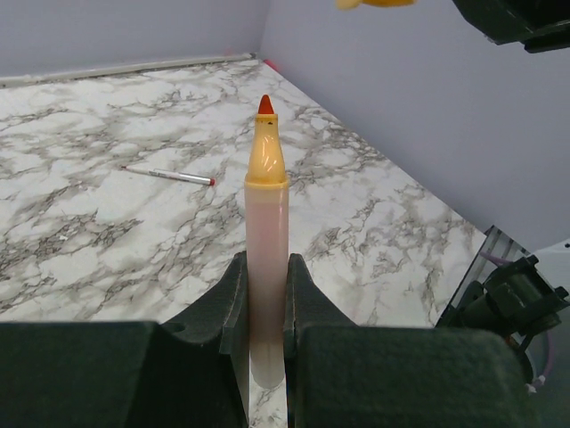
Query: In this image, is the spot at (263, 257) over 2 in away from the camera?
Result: Yes
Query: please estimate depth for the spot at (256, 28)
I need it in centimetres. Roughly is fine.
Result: About 90 cm
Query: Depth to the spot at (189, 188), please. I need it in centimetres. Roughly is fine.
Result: About 53 cm
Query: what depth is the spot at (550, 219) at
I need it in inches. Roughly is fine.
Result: About 27 in
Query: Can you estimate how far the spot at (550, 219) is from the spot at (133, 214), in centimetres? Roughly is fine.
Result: About 76 cm
